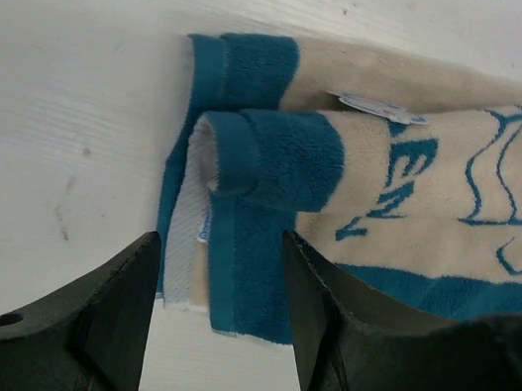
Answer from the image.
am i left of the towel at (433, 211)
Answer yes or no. yes
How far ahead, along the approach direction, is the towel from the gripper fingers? around 4.1 centimeters
